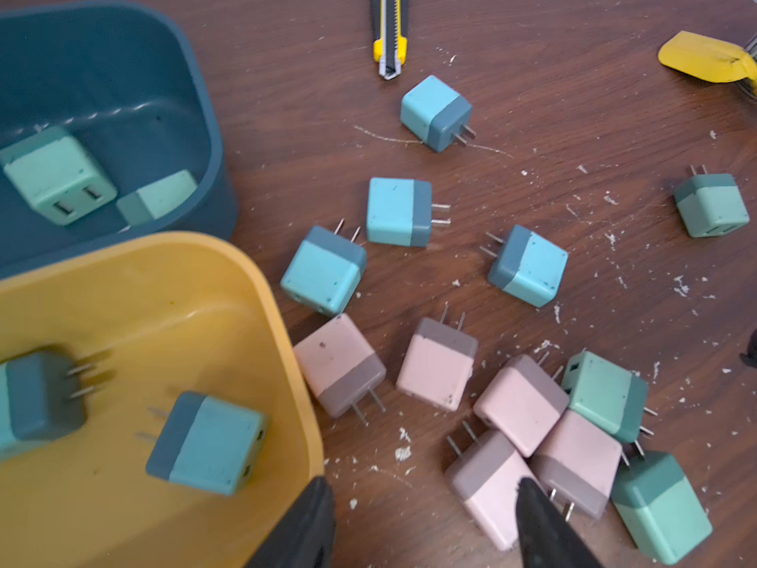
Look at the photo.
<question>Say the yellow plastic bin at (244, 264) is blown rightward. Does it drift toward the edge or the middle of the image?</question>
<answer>the middle</answer>
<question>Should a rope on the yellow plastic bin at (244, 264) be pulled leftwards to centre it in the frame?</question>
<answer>no</answer>
